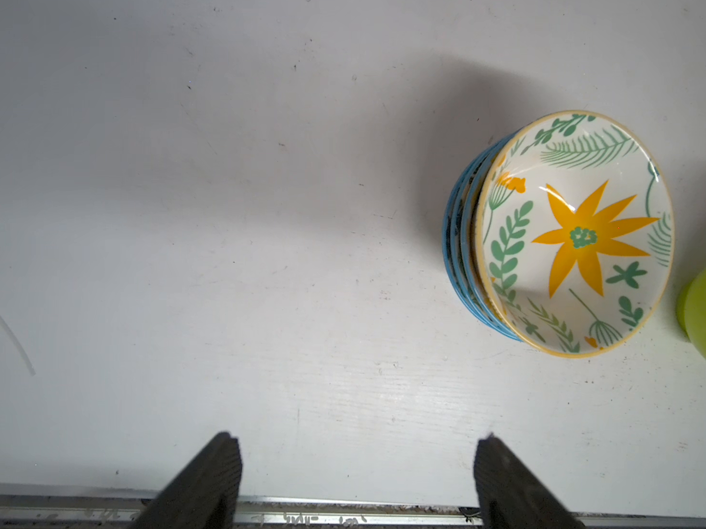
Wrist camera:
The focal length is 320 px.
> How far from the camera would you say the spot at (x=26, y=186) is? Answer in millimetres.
213
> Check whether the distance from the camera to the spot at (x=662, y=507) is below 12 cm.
No
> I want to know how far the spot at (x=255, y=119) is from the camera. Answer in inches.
9.1
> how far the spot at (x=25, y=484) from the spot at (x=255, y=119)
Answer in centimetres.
27.8
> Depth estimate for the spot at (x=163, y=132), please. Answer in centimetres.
22.3
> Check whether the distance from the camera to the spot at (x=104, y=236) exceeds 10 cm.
Yes
